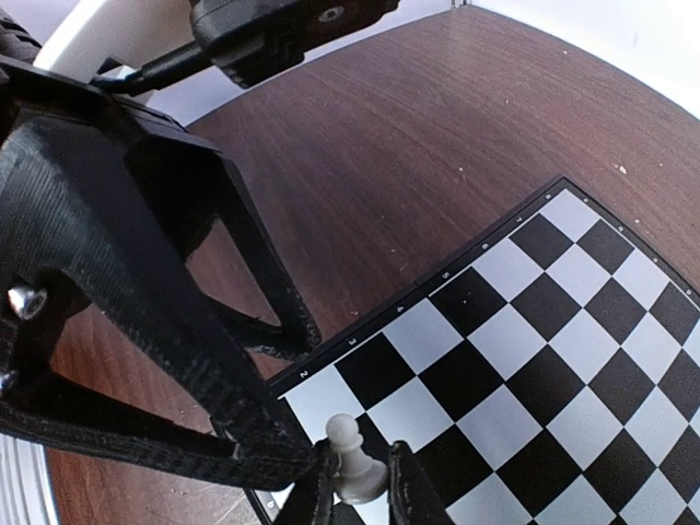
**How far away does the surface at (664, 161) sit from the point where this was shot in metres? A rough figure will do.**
0.24 m

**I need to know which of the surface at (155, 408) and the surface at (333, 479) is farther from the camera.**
the surface at (155, 408)

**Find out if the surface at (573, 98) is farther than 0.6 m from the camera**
nope

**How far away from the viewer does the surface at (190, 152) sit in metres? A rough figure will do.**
0.10 m

